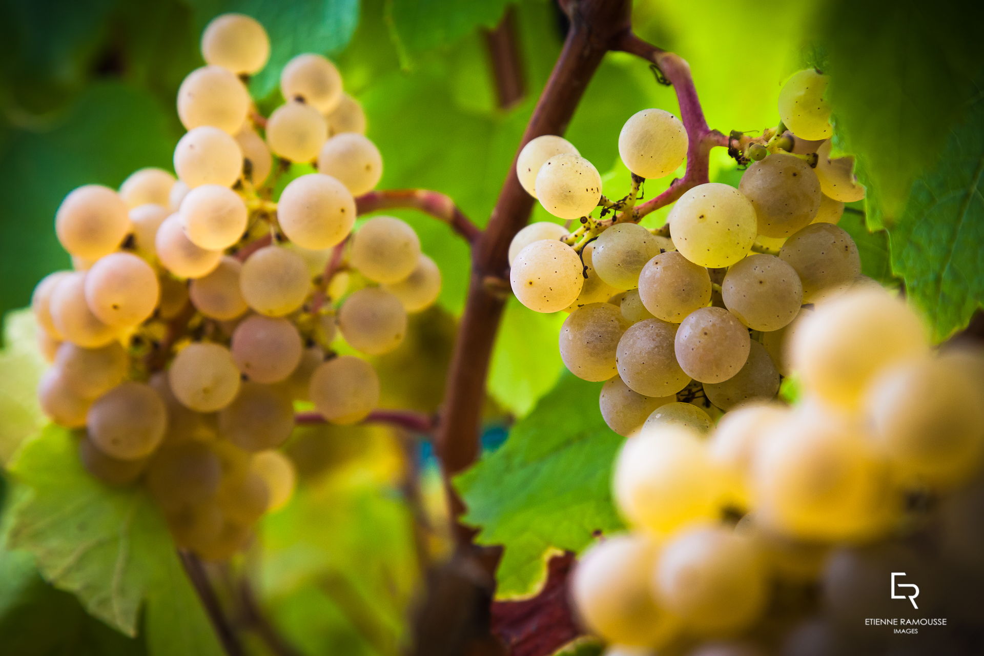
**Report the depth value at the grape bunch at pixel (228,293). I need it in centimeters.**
From the lens, the grape bunch at pixel (228,293) is about 22.0 cm away.

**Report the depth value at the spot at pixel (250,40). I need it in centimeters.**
From the lens, the spot at pixel (250,40) is about 24.6 cm away.

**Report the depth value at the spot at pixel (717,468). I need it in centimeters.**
From the lens, the spot at pixel (717,468) is about 13.0 cm away.

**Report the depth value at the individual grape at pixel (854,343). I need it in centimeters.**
From the lens, the individual grape at pixel (854,343) is about 12.2 cm away.

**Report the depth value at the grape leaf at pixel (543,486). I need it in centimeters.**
From the lens, the grape leaf at pixel (543,486) is about 23.3 cm away.

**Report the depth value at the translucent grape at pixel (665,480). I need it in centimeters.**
From the lens, the translucent grape at pixel (665,480) is about 12.6 cm away.

